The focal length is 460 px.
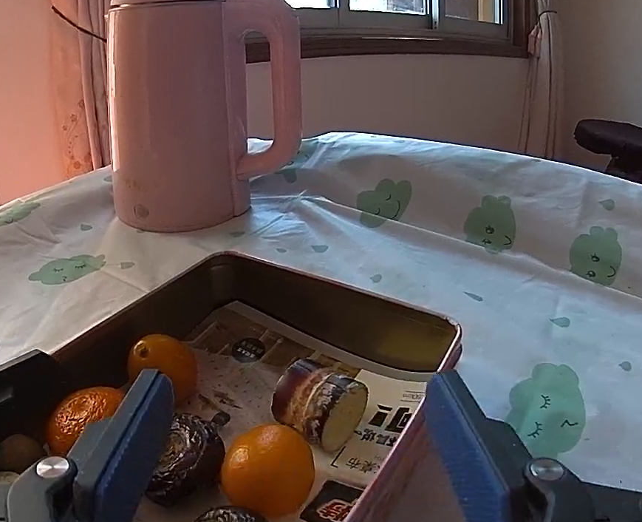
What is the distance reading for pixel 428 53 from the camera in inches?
60.94

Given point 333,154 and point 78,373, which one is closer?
point 78,373

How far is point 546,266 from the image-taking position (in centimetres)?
32.3

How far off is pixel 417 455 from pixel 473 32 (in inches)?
80.92

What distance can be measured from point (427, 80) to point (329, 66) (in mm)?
484

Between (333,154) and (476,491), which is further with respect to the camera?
(333,154)

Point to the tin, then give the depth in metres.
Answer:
(336, 314), 0.240 metres

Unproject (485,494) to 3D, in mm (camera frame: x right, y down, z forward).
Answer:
(31, 43, 73)

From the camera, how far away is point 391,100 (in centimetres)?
152.1

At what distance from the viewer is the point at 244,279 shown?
0.874ft

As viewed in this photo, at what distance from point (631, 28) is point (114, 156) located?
8.118 ft

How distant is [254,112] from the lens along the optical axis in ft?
3.96

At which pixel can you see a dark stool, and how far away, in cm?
(635, 148), 151.2 cm

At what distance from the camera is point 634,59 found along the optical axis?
175.1 centimetres

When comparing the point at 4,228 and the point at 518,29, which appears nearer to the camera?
the point at 4,228

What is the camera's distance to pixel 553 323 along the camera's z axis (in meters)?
0.27

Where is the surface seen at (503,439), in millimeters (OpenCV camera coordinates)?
(37, 36, 82)

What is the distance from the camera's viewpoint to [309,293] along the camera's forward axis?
24.5 centimetres

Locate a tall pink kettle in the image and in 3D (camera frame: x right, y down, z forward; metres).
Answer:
[181,118], at (-0.117, -0.121, 0.359)

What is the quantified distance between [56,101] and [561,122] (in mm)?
2246
